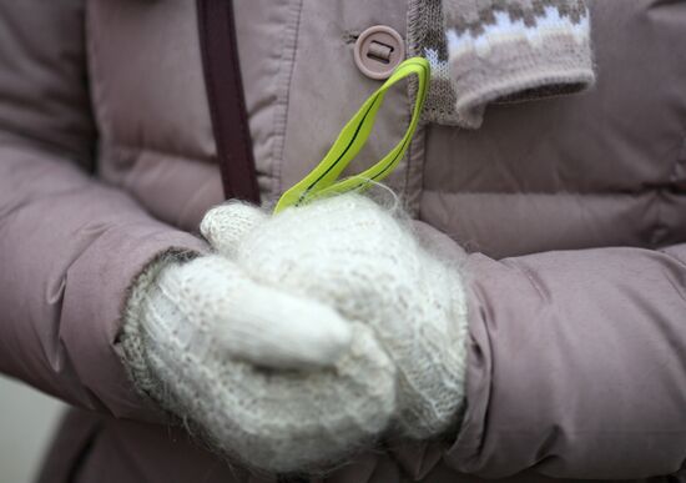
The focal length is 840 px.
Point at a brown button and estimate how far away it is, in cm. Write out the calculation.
Pixel: (379, 51)
Endpoints: (368, 76), (389, 28)
Size in the image = sqrt((389 - 368)**2 + (76 - 28)**2) = 52 px
Physical size ~ 2.9 cm
Depth = focal length * physical size / size in the image = 840 * 2.9 / 52 = 46.8 cm
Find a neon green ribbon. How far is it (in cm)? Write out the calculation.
Pixel: (357, 141)
Endpoints: (277, 212), (428, 63)
Size in the image = sqrt((428 - 277)**2 + (212 - 63)**2) = 212 px
Physical size ~ 11.6 cm
Depth = focal length * physical size / size in the image = 840 * 11.6 / 212 = 46.0 cm
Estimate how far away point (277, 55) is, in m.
0.49
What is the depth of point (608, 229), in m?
0.48
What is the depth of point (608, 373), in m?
0.41
